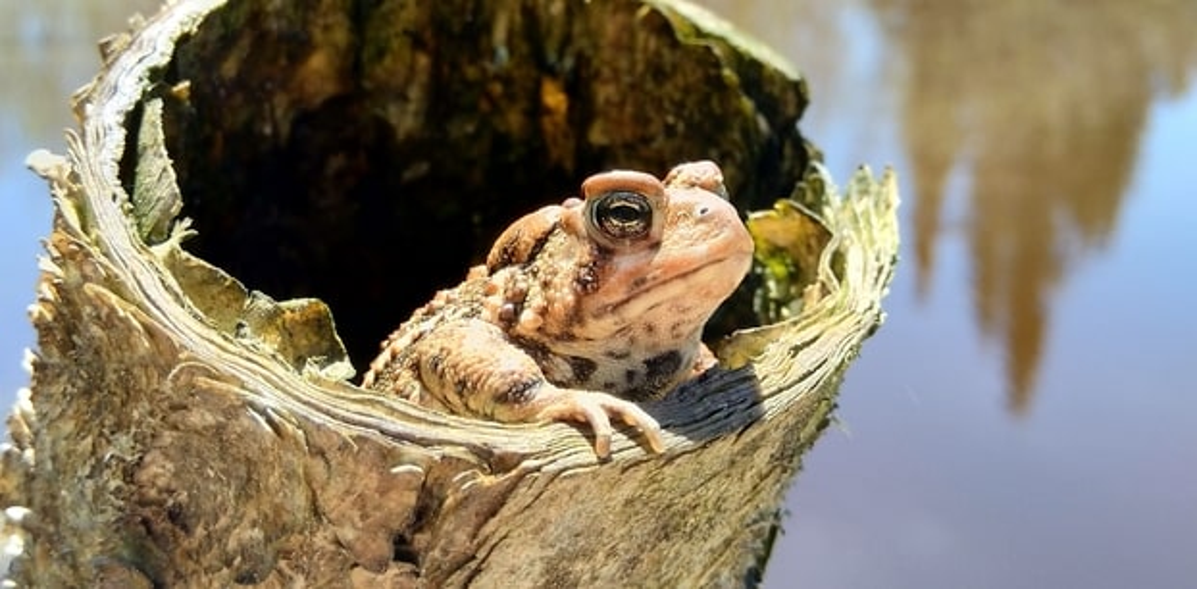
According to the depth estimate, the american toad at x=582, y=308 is 0.301 m from the camera.
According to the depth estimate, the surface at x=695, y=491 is 0.287 m from the camera.
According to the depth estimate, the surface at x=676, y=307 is 0.297 m from the camera.
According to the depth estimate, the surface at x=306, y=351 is 0.310 m from the camera.
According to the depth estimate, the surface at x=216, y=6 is 0.371 m from the camera.
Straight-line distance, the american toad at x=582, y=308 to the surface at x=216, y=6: 0.109 m.
